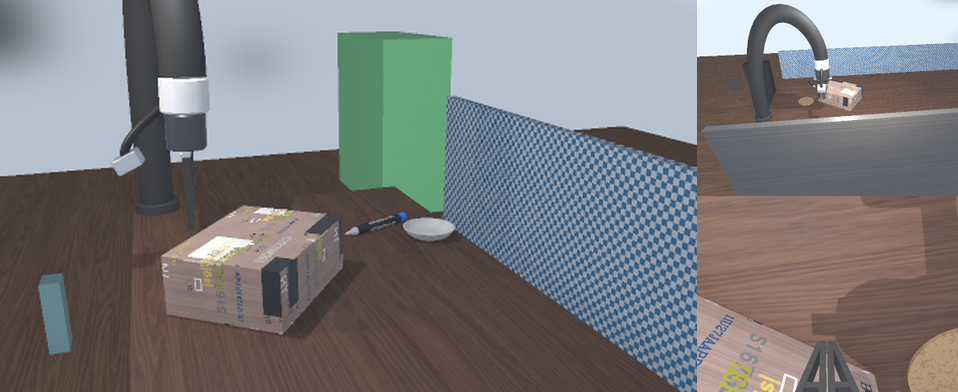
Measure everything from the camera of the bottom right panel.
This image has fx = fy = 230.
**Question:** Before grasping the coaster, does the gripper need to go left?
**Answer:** No

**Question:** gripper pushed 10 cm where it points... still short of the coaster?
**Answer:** No

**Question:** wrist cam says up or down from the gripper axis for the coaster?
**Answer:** Down

